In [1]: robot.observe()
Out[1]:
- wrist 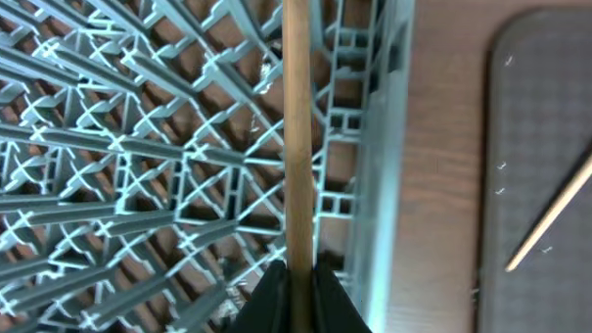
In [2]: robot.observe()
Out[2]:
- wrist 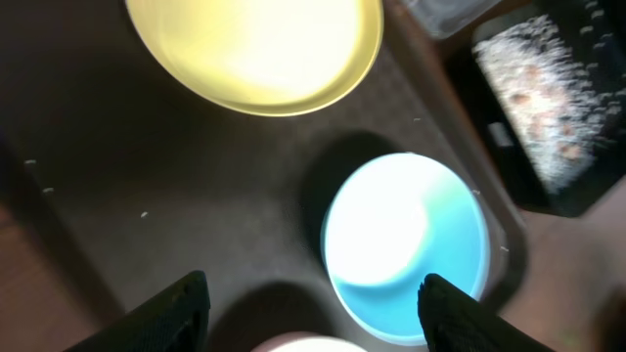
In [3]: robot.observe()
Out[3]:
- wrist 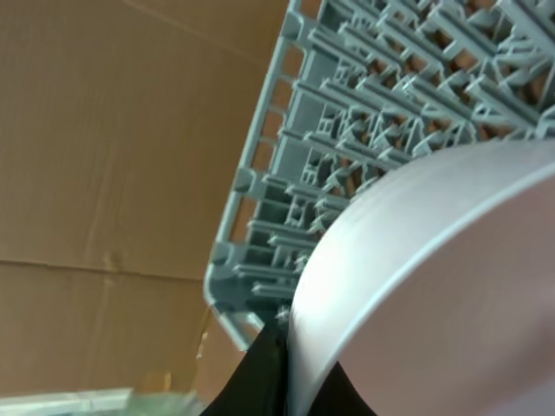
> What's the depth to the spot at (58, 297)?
approximately 54.9 centimetres
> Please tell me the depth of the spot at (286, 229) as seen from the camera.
approximately 43.8 centimetres
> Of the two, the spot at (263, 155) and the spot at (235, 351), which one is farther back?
the spot at (235, 351)
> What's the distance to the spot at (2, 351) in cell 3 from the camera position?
approximately 53.2 centimetres
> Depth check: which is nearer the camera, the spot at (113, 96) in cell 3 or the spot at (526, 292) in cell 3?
the spot at (526, 292) in cell 3
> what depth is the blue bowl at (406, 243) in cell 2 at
approximately 25.4 centimetres
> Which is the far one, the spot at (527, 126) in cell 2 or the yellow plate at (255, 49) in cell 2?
the spot at (527, 126) in cell 2
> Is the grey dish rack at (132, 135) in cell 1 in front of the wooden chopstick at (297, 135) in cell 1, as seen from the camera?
nope
